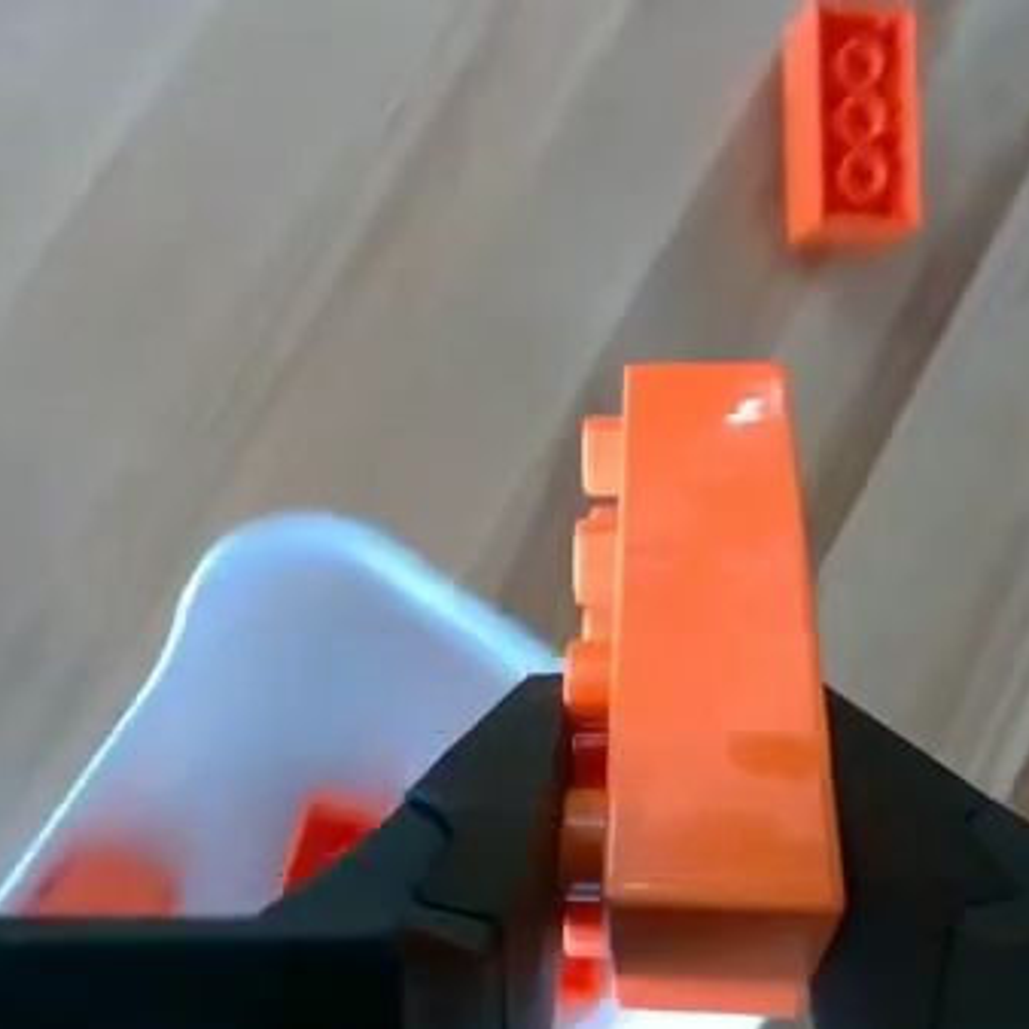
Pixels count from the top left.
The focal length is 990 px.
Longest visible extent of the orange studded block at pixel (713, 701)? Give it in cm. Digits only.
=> 6.6
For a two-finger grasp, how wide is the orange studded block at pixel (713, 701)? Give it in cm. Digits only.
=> 2.3
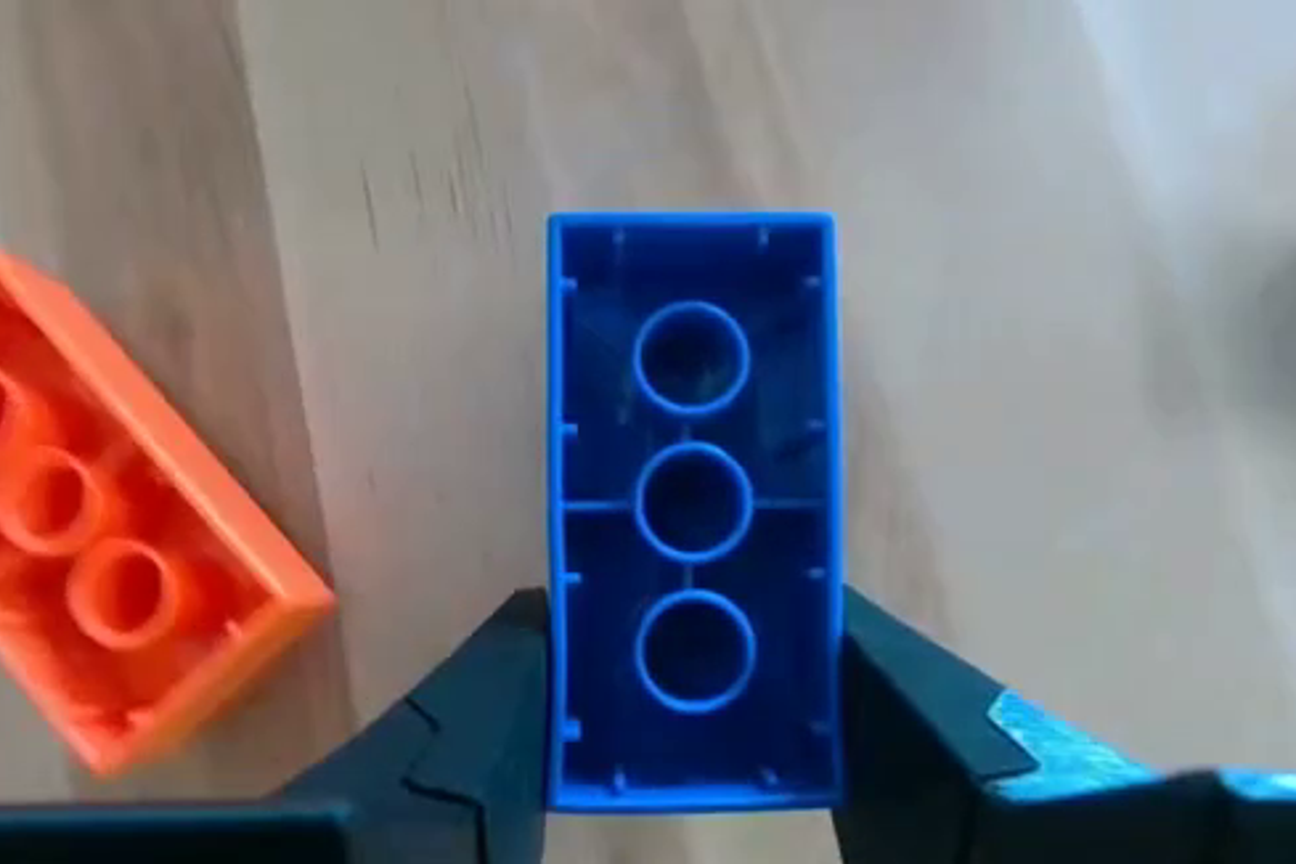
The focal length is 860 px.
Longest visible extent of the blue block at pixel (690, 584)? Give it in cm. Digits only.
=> 6.3
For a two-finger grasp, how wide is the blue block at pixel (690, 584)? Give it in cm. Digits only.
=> 3.1
